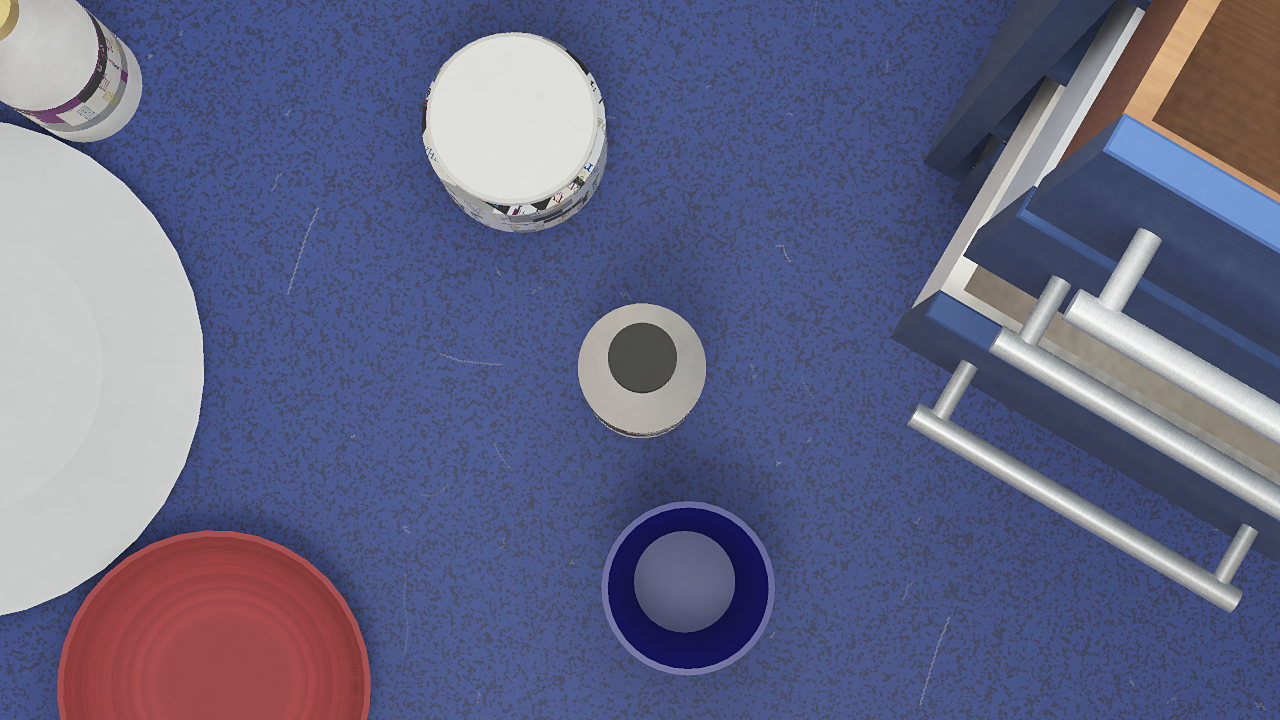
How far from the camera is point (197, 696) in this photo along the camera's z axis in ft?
4.538

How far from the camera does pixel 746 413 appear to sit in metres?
1.395

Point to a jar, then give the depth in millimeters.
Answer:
(516, 131), 1287 millimeters

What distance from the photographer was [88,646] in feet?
4.469

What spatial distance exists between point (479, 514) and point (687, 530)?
108mm

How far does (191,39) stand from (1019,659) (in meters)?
0.536

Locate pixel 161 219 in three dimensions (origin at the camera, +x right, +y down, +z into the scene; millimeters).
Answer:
(-249, -73, 1400)

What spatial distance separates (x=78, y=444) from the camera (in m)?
1.390

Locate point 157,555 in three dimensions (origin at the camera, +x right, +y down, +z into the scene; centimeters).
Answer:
(-24.3, 9.9, 135.9)

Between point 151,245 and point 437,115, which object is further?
point 151,245

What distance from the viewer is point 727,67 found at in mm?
1404

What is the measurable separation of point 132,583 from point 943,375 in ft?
1.406

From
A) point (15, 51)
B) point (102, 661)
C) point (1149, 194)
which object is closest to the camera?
point (1149, 194)

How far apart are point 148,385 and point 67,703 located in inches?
6.54

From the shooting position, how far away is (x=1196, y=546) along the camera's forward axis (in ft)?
4.566

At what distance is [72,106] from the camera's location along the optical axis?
51.21 inches

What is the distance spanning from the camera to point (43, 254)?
4.576ft

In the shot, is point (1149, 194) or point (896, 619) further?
point (896, 619)
